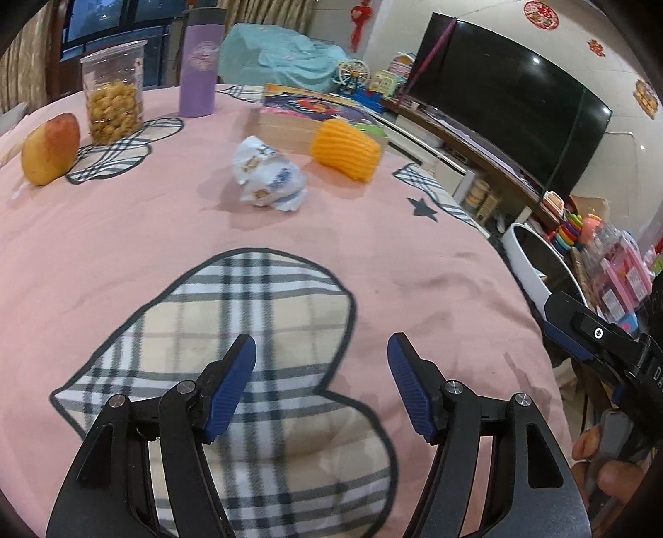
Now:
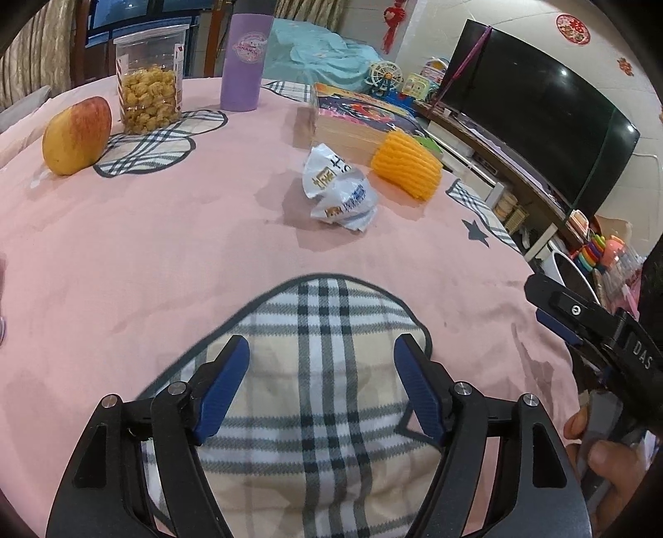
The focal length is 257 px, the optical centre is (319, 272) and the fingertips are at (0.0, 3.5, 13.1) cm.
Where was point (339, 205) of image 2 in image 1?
[265, 187]
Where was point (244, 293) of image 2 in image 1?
[177, 268]
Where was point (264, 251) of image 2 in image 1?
[198, 233]
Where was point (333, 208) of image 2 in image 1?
[260, 191]
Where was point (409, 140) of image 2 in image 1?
[345, 126]
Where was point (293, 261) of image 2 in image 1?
[221, 240]
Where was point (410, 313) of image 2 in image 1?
[337, 281]
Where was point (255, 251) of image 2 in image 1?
[190, 234]
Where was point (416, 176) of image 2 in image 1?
[353, 158]
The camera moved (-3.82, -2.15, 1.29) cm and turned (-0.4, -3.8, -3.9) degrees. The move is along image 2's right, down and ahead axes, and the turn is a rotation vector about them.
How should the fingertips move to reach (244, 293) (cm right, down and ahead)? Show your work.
In image 1: (177, 268)
Lens distortion: too large to triangulate
Depth ≈ 14.1 cm
Right of the camera = (x − centre x) × depth ÷ focal length = (244 − 319) × 14.1 ÷ 257 = -4.1 cm
Down from the camera = (y − centre y) × depth ÷ focal length = (293 − 272) × 14.1 ÷ 257 = 1.2 cm
From the fingertips = (right, down, depth) − fingertips = (-4.1, 1.2, 14.1) − (0.0, 3.5, 13.1) = (-4.1, -2.3, 1.0) cm
Between the fingers? no
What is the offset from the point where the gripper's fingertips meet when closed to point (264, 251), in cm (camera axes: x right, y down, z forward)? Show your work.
In image 1: (198, 233)
Lens distortion: too large to triangulate
Depth ≈ 16.3 cm
Right of the camera = (x − centre x) × depth ÷ focal length = (264 − 319) × 16.3 ÷ 257 = -3.5 cm
Down from the camera = (y − centre y) × depth ÷ focal length = (251 − 272) × 16.3 ÷ 257 = -1.3 cm
From the fingertips = (right, down, depth) − fingertips = (-3.5, -1.3, 16.3) − (0.0, 3.5, 13.1) = (-3.5, -4.8, 3.2) cm
Between the fingers? no
